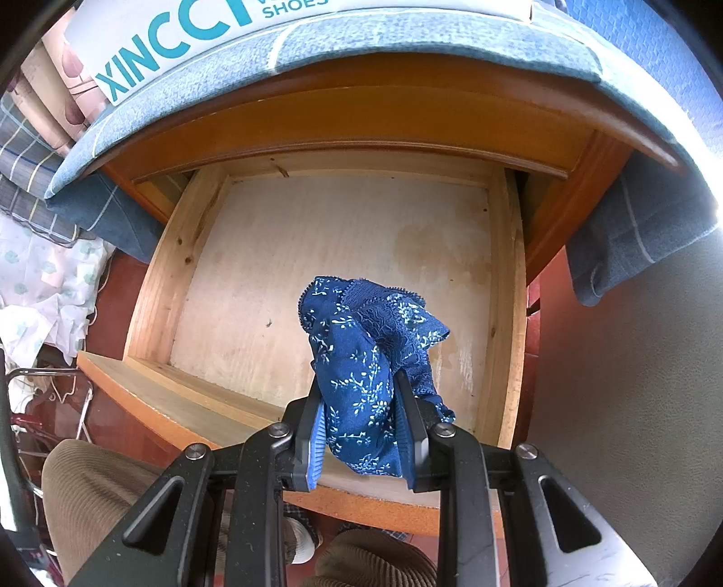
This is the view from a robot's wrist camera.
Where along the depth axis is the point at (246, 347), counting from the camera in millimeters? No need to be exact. Approximately 266 millimetres
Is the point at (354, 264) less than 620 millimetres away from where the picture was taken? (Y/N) Y
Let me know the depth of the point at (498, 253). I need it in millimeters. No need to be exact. Approximately 228 millimetres
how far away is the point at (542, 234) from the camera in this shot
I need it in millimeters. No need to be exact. Approximately 175 millimetres
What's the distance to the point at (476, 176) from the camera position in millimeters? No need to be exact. Approximately 269 millimetres
